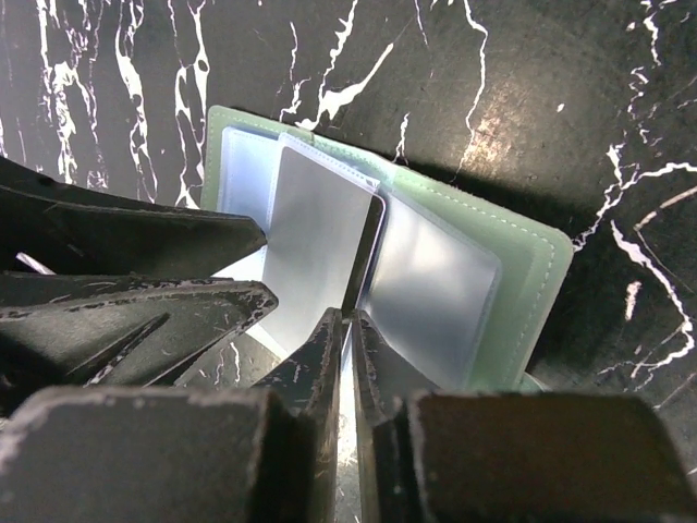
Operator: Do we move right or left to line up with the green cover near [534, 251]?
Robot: Right
